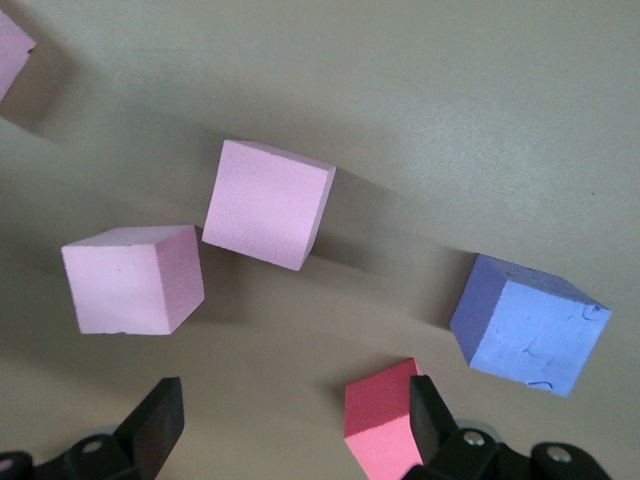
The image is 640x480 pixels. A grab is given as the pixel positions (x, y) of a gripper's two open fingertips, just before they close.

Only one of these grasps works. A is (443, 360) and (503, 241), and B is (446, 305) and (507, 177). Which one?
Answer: A

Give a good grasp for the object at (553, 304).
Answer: [[457, 357], [509, 252]]

